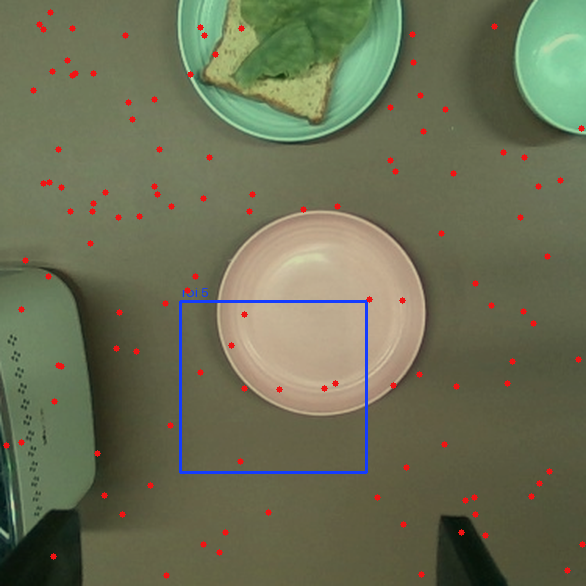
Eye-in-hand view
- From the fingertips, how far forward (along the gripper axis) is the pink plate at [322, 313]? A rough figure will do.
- 44 centimeters
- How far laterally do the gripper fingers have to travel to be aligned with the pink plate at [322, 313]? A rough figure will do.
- Right by 3 centimeters
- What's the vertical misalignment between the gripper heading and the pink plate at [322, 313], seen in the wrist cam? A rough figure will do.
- Up by 3 centimeters
